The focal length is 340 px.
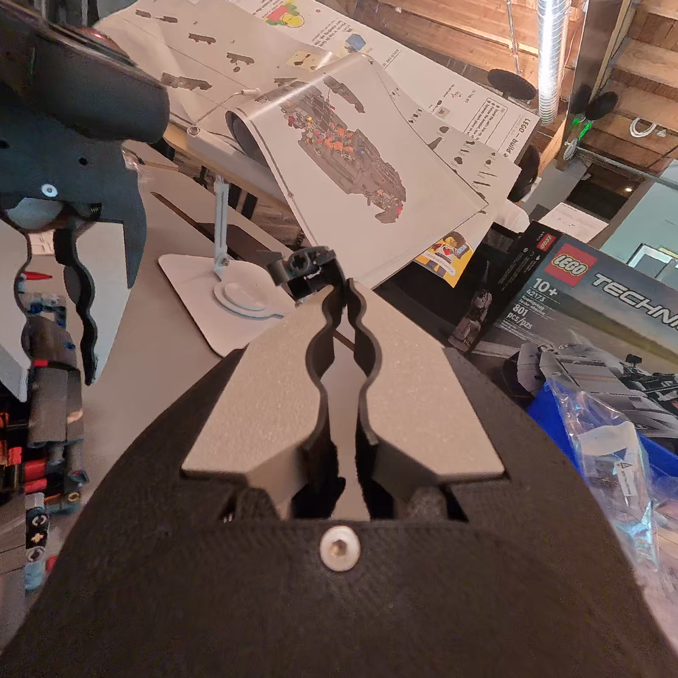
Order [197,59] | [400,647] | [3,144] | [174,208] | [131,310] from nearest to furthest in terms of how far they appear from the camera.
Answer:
[400,647] → [3,144] → [131,310] → [197,59] → [174,208]

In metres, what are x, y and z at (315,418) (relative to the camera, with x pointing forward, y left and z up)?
(0.076, 0.005, -0.017)

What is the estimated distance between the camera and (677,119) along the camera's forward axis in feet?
13.951

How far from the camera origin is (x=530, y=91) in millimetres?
2373

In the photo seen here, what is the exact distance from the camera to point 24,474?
0.577ft

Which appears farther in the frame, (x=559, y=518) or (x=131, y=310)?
(x=131, y=310)

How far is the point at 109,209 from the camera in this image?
0.191 metres

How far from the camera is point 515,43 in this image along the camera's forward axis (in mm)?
3995

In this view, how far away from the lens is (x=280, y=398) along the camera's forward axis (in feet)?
0.263

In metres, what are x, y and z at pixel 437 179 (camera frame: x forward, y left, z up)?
(0.362, -0.110, 0.180)

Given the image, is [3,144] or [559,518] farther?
[3,144]

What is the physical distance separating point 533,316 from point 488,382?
40.4cm

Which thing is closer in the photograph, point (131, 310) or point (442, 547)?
point (442, 547)

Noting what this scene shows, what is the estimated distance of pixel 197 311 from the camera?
0.393 metres

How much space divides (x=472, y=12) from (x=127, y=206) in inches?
258.62

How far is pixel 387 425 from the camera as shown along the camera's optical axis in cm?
7.4

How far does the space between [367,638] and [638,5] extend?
202.72 inches

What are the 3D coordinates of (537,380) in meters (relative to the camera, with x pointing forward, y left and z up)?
(0.450, -0.265, -0.053)

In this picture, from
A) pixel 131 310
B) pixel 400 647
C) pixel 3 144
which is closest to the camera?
pixel 400 647

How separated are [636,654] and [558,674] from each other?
12mm

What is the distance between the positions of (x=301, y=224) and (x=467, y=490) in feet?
0.882

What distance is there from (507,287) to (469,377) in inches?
16.33

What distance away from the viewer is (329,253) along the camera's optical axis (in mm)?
123
